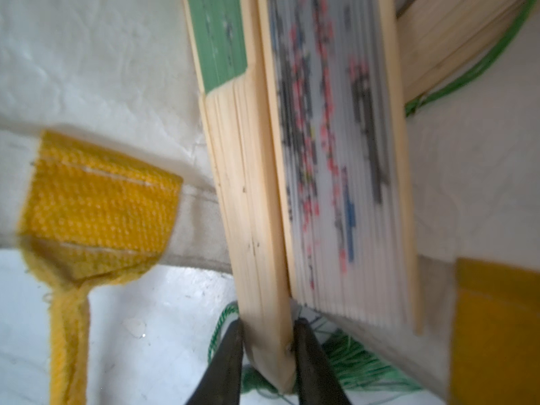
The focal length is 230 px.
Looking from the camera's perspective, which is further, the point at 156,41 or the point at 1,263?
the point at 1,263

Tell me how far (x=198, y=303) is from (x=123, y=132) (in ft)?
0.233

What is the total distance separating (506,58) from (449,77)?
18 millimetres

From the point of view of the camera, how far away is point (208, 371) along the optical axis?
6.8 centimetres

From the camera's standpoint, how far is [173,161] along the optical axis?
0.087m

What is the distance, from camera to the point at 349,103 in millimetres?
57

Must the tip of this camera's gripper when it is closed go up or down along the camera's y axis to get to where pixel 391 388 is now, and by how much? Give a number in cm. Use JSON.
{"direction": "down", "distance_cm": 2.0}

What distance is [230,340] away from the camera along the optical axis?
0.080 metres

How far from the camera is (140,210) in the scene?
0.279ft

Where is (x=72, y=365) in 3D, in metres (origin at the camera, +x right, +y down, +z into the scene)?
(-0.077, 0.059, 0.088)

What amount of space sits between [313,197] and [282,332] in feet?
0.147

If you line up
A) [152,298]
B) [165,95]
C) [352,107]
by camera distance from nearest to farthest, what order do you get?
[352,107], [165,95], [152,298]

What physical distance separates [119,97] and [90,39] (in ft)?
0.055

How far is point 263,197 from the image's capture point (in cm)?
7.0

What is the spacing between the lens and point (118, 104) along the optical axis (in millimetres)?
76

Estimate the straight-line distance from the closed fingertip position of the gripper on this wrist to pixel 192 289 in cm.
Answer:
3.9

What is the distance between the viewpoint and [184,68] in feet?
0.257

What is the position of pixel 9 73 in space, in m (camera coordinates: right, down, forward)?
(-0.078, -0.036, 0.068)

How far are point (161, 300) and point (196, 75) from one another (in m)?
0.089

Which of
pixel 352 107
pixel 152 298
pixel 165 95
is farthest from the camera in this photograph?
pixel 152 298

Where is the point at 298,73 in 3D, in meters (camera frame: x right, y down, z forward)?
(0.008, -0.032, 0.061)

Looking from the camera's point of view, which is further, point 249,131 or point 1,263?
point 1,263

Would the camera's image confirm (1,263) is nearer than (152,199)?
No

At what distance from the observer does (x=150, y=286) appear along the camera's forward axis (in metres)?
0.103

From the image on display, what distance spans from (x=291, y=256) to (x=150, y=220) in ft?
0.185

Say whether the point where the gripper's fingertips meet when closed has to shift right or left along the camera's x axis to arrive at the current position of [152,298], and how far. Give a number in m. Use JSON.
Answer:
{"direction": "left", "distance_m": 0.054}

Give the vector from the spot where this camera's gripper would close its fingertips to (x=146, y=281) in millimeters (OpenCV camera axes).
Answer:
(-56, -17, 8)
